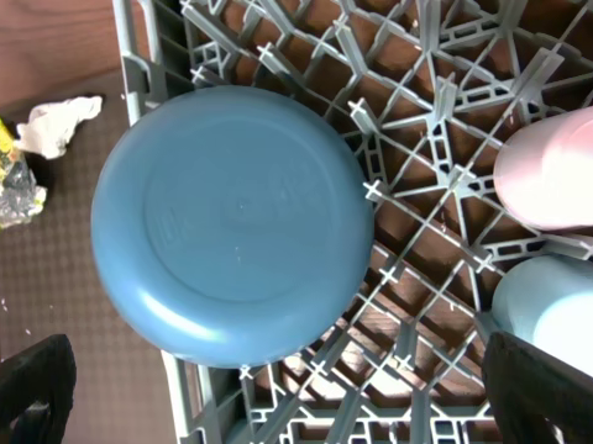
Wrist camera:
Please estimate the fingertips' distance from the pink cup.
About 190 mm straight-line.
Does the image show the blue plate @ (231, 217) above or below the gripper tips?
The blue plate @ (231, 217) appears above the gripper tips in the image.
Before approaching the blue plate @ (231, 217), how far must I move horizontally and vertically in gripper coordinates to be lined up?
You'd move 32 mm left and 31 mm down.
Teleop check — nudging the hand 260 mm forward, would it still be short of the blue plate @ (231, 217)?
No.
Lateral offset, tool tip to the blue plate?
32 mm left.
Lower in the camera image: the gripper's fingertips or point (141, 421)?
In the camera image, point (141, 421) appears lower than the gripper's fingertips.
